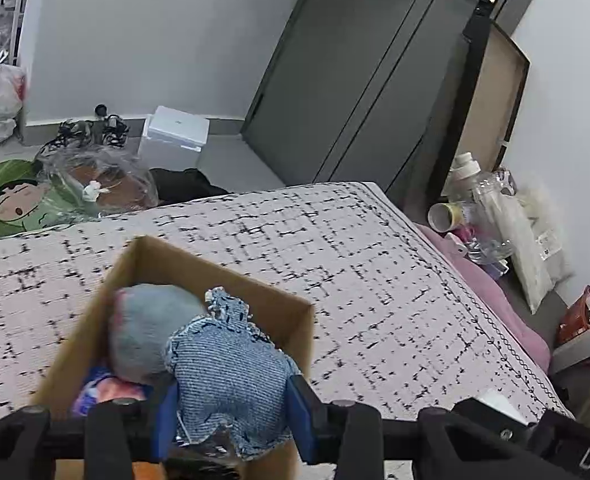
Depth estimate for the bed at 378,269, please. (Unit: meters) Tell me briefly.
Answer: Depth: 0.570 m.
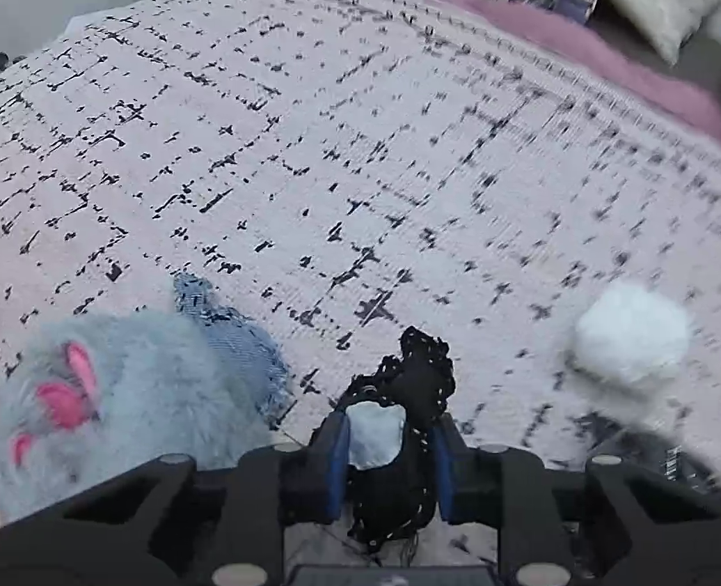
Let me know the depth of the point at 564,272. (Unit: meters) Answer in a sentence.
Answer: The point at 564,272 sits about 0.231 m away.
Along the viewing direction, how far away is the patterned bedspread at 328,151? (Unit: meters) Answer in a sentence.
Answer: The camera is 0.268 m from the patterned bedspread at 328,151.
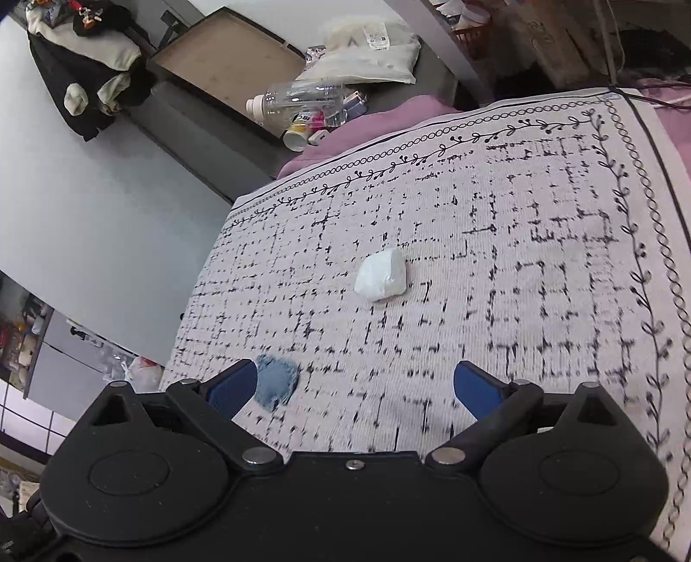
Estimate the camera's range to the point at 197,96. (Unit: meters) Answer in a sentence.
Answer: I'd estimate 0.588 m.
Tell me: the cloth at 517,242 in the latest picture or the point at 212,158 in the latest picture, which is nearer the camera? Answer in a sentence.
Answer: The cloth at 517,242 in the latest picture is closer.
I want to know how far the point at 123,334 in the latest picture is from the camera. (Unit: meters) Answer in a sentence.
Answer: The camera is 1.163 m from the point at 123,334 in the latest picture.
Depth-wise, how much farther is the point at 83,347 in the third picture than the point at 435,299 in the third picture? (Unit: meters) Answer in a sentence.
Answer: It's 1.502 m deeper.
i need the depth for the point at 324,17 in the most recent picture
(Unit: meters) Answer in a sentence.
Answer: Its depth is about 0.652 m.
